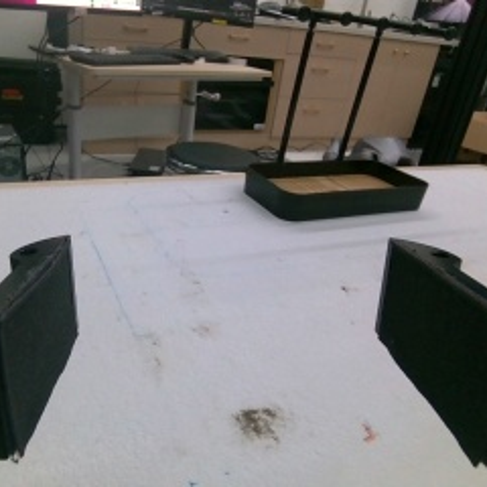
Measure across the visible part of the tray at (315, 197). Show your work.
Real size ≈ 20.7 cm
Edges: (246, 193), (427, 186)
Apparent size = √((427 − 246)² + (193 − 186)²) = 181 px
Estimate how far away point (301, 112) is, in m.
3.082
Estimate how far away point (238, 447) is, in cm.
20.7
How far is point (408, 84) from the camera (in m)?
3.332
